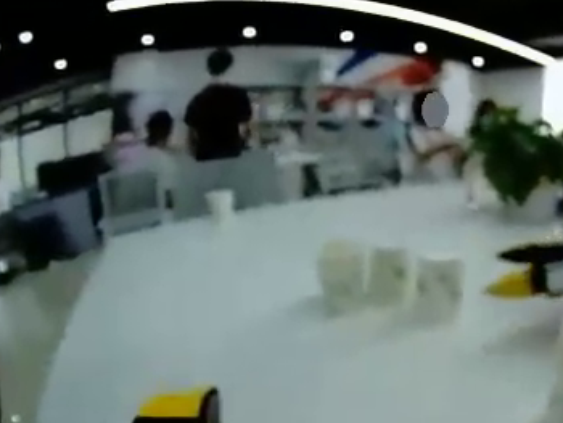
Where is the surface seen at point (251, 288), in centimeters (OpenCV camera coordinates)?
(-5.2, 12.1, 54.7)

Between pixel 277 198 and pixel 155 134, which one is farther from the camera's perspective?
pixel 155 134

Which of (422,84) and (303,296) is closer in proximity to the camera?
(303,296)

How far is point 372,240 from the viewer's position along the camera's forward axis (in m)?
0.706

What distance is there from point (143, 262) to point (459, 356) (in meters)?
0.669

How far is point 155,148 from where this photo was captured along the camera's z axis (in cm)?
288.9

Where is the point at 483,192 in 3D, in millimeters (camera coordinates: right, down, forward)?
(603, -69, 908)

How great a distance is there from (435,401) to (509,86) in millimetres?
7021

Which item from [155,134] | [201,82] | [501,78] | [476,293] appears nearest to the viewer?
[476,293]

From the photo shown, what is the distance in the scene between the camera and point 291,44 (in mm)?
5140

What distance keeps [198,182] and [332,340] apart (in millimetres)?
1080

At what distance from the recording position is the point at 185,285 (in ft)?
1.932

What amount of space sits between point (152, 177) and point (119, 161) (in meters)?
1.093

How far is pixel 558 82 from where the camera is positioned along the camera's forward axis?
4211 millimetres

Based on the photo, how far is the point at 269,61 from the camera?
510.1 cm

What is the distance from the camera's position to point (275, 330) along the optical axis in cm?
41.4

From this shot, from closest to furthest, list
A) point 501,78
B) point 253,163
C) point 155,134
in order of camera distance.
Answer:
point 253,163 < point 155,134 < point 501,78

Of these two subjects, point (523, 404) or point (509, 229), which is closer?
point (523, 404)

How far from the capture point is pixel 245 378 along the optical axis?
1.081 feet

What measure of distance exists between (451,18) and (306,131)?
9.263 feet

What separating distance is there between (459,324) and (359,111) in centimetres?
562.3

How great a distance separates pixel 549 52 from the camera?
163.45 inches

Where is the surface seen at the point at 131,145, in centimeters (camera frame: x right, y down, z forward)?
(-131.7, -55.5, 268.0)
